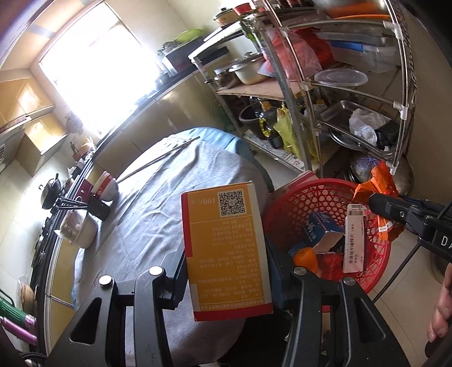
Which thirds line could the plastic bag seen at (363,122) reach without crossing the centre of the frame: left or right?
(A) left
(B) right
(B) right
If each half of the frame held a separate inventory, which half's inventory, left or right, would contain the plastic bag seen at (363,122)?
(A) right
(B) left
(A) right
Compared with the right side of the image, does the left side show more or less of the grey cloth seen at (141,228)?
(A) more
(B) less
(A) more
